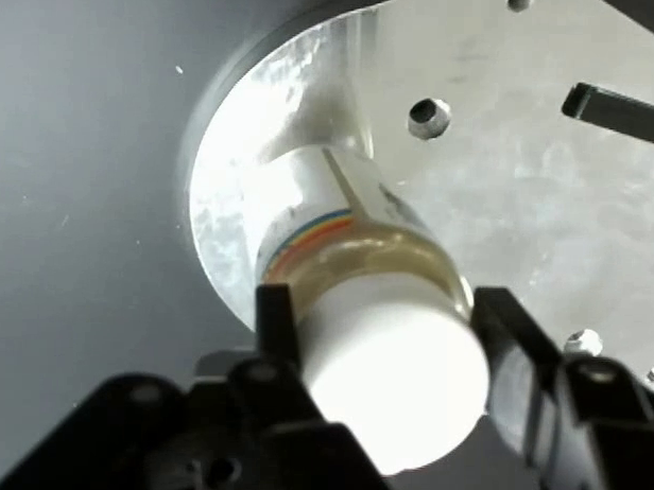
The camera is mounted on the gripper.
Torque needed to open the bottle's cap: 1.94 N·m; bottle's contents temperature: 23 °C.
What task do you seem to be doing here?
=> I seem to be picking up or putting down a small capped bottle on a round metal surface.
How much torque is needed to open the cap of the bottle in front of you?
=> Opening the bottle's cap needs a torque of 1.94 N·m.
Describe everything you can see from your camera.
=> A bottle with a white cap and a pale label with coloured stripes is between black gripper fingers. Behind it is a shiny, round, silver-coloured metal surface with several holes and a dark slot. The surface around the metal is dark grey.
Is the separation between the plate at pixel <519, 214> and the camera under 5 in?
=> No
Using depth, how far is the bottle at pixel <388, 352> from pixel <1, 59>? [inches] Roughly is fine. Just the number.
=> 7
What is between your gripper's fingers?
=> A bottle with a white cap
